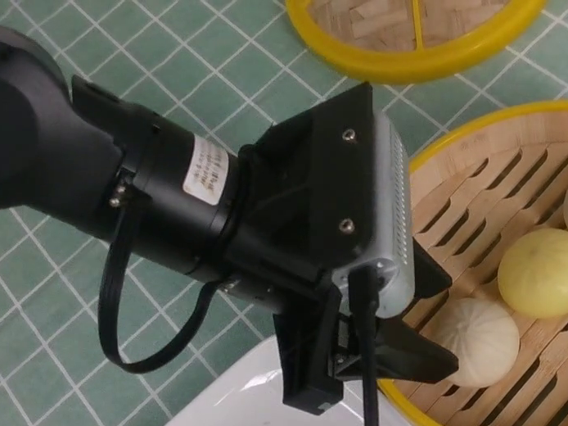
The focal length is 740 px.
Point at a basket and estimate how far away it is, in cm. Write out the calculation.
Location: (392, 42)
Opposite edges: (304, 41), (511, 41)
Apparent size = 511 - 304 = 207 px
Physical size ≈ 16.3 cm
Depth = focal length · physical size / apparent size = 740 · 16.3 / 207 = 58.3 cm
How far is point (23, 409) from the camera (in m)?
0.535
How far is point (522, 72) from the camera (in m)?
0.546
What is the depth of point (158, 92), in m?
0.632
